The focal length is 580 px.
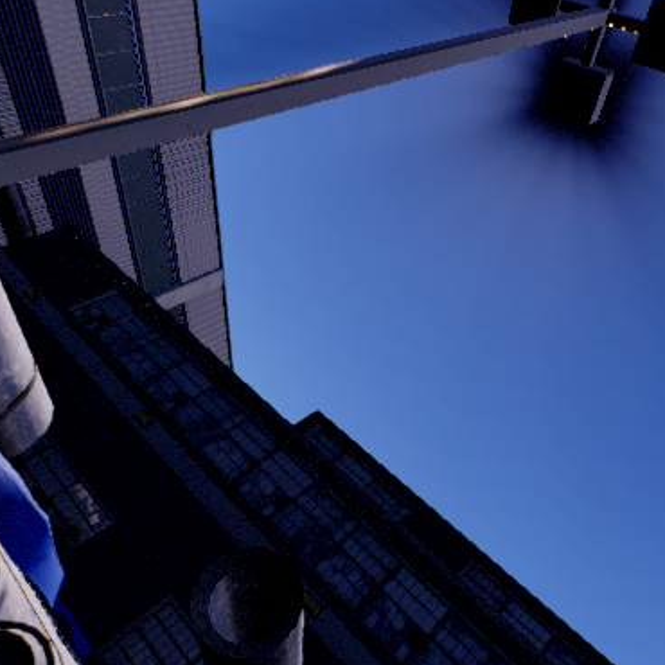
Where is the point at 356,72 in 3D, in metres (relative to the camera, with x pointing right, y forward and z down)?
(0.20, 4.62, -2.04)

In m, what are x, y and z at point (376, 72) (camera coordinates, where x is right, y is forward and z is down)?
(0.37, 4.77, -2.11)

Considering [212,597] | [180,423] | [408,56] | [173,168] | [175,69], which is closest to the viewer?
[408,56]

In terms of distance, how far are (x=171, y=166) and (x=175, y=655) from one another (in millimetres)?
19570

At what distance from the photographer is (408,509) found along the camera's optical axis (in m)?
15.8

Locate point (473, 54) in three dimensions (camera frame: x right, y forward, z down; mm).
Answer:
(1353, 5522, -2633)

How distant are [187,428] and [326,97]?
421 inches

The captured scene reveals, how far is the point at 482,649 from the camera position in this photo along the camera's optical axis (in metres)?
10.2

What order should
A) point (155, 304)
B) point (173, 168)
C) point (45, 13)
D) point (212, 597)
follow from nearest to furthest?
point (212, 597) < point (155, 304) < point (45, 13) < point (173, 168)

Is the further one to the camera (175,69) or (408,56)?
(175,69)

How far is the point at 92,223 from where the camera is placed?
76.9 ft

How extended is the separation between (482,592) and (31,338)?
1343cm

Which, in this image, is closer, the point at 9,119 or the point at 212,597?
the point at 212,597

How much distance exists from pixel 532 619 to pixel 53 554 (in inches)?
435

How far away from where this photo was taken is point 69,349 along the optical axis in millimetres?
15398

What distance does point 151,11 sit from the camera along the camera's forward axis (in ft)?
68.5

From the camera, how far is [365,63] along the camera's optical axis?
4.73 meters

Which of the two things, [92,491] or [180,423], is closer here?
[92,491]

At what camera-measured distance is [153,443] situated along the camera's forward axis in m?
13.3

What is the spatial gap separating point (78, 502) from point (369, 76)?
35.8ft

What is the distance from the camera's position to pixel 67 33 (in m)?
19.5

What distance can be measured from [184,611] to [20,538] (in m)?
4.14

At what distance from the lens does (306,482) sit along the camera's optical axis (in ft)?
42.0
